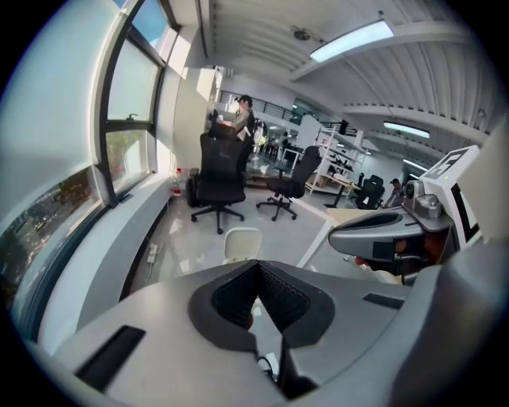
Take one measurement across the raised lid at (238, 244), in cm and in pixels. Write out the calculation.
Actual size: about 18.5 cm
Endpoints: (224, 245), (260, 244)
Size in pixels = sqrt((260 - 224)^2 + (245 - 244)^2) = 36 px
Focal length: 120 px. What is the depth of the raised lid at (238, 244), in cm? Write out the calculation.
Distance from the camera = focal length * actual size / size in pixels = 120 * 18.5 / 36 = 61.7 cm
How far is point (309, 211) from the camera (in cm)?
212.9
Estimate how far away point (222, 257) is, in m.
1.00
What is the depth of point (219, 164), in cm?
133.5
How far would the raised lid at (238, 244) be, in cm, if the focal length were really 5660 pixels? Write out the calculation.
Distance from the camera = focal length * actual size / size in pixels = 5660 * 18.5 / 36 = 2908.6 cm
